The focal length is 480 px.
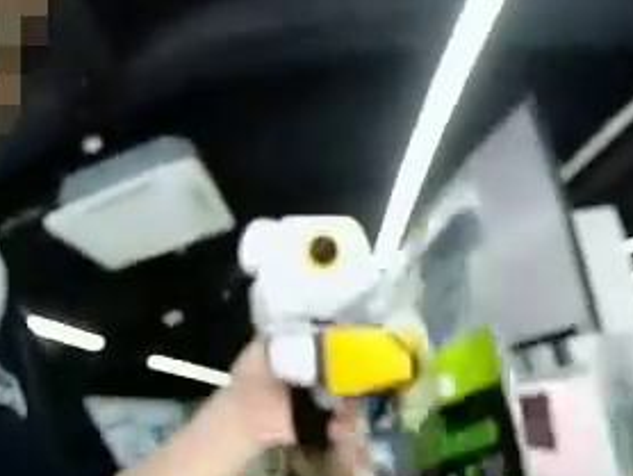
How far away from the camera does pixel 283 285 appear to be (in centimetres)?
30.4

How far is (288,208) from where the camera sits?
377.4 centimetres

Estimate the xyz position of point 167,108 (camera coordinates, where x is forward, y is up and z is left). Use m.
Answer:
(2.521, 0.742, 0.836)

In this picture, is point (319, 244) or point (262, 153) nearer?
point (319, 244)

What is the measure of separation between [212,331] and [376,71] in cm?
380.0

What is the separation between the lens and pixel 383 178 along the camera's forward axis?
12.000ft

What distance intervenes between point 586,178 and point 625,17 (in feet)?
6.787

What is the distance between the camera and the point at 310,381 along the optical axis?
0.236 m

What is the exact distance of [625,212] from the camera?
4.619 metres

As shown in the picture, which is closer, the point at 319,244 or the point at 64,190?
the point at 319,244

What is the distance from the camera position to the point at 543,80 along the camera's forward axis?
283.3 cm

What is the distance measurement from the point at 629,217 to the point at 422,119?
11.788ft

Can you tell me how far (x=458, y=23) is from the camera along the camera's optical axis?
75.42 inches

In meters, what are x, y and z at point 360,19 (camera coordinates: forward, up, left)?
(2.284, 1.118, -0.141)

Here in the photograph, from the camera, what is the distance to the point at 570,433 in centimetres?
68.9

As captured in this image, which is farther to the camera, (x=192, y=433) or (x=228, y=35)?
(x=228, y=35)

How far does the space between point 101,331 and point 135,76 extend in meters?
3.410

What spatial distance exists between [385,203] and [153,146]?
207.7 cm

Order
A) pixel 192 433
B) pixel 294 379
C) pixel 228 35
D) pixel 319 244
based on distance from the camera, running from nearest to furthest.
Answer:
pixel 294 379 < pixel 319 244 < pixel 192 433 < pixel 228 35

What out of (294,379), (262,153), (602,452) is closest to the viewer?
(294,379)

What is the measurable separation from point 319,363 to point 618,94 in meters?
3.594

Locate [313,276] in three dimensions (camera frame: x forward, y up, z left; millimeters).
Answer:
(305, -24, 2)

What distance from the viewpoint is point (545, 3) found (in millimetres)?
2224
